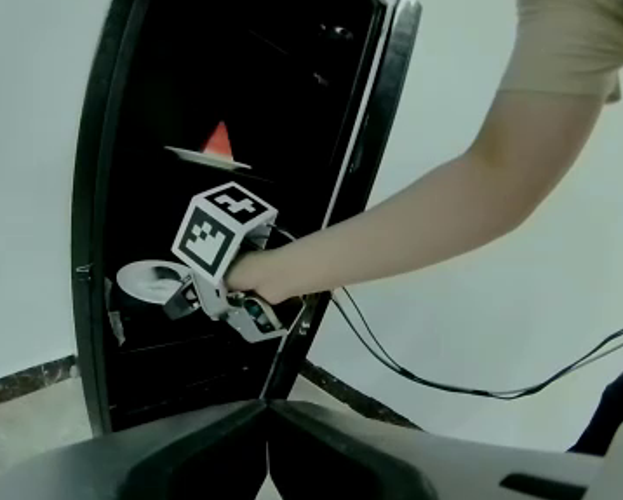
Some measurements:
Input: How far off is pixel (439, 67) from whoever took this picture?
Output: 67.1 cm
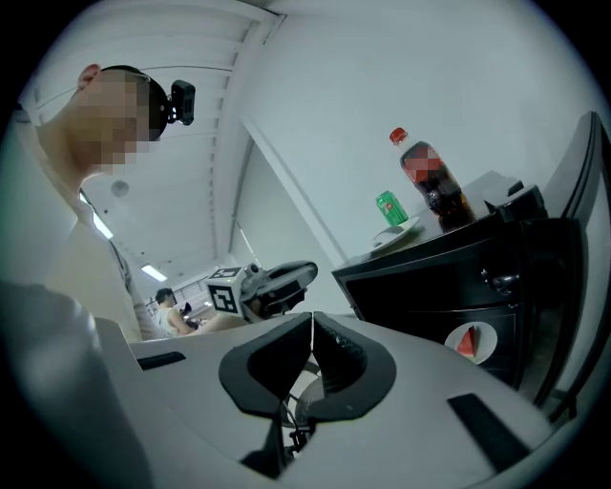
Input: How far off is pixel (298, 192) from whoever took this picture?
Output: 83.9 cm
